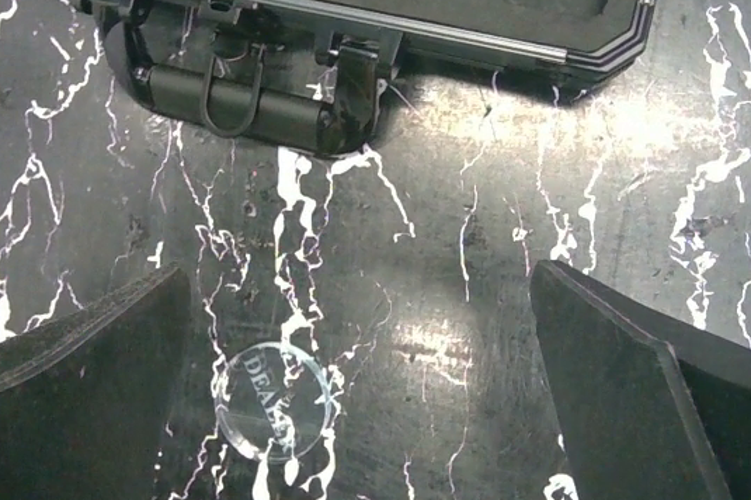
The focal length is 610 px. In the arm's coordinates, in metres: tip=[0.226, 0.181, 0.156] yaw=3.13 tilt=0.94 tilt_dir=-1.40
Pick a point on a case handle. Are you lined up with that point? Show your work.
Case handle: pixel (230, 99)
Where the gripper would land, going straight down: (421, 245)
Offset right in the image: about -0.085 m
Offset up in the image: about 0.068 m
Image right, in the arm's axes = (cos(yaw), sin(yaw)) = (cos(3.13), sin(3.13)) = (-1.000, 0.012)
Image up, in the arm's axes = (-sin(yaw), cos(yaw)) = (-0.012, -1.000)
Move = offset right * image right + offset up * image up = -0.085 * (-1.000, 0.012) + 0.068 * (-0.012, -1.000) = (0.084, -0.069) m
Goal = tip + move = (0.226, 0.181) + (0.084, -0.069) = (0.310, 0.112) m
Distance to move = sqrt(0.084^2 + (-0.069)^2) = 0.109 m
Lined up (within 0.02 m)? 0.109 >= 0.02, so no
